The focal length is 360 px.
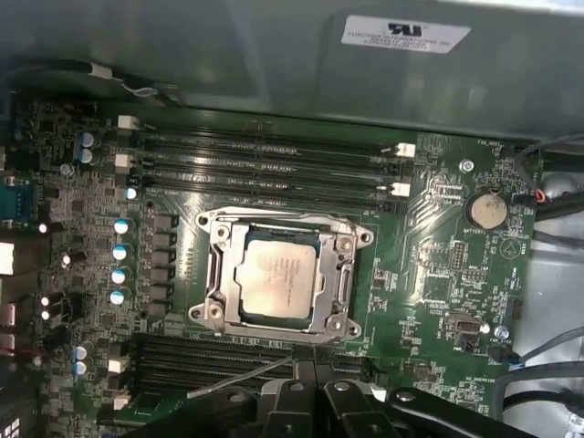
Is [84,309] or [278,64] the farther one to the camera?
[84,309]

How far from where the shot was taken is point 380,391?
20.1 cm

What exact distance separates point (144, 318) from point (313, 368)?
0.422 feet

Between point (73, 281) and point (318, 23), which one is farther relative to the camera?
point (73, 281)

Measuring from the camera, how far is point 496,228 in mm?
209

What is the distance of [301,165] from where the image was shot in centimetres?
20.6

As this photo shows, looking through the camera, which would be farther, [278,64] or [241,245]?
[241,245]

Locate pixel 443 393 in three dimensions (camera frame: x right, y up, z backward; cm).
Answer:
(9.4, -10.5, -22.0)

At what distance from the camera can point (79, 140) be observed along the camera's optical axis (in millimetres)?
208

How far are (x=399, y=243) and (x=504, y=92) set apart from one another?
10.1 cm

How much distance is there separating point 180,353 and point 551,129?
0.235 metres

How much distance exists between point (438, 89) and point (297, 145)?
0.286ft

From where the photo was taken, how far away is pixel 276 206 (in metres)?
0.210

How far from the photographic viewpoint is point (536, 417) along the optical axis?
0.234 metres

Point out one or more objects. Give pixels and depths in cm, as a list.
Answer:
- green motherboard [438,265]: 21.2 cm
- coin battery [485,210]: 20.3 cm
- cpu [278,278]: 20.6 cm

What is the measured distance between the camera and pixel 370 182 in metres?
0.204

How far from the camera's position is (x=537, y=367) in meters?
0.181

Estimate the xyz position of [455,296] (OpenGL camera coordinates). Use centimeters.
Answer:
(9.8, -4.3, -21.4)
